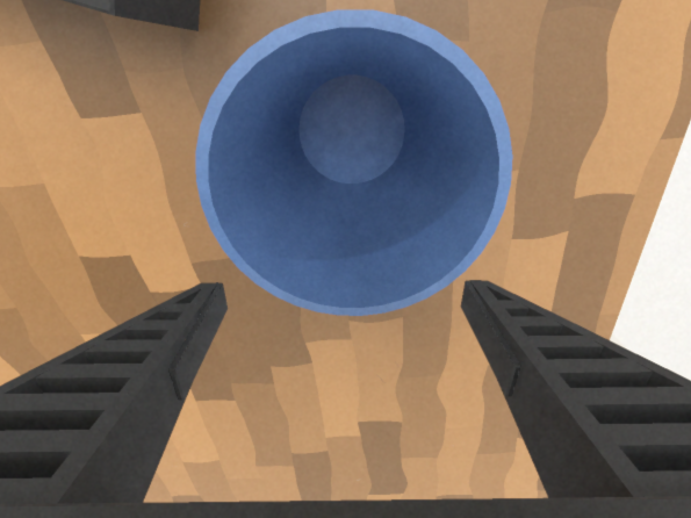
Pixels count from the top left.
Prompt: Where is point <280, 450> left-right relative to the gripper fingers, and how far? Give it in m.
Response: left by 0.051

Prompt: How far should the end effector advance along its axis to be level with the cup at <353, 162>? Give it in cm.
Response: 9.0

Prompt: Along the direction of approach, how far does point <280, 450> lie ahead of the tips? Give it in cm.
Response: 10.1

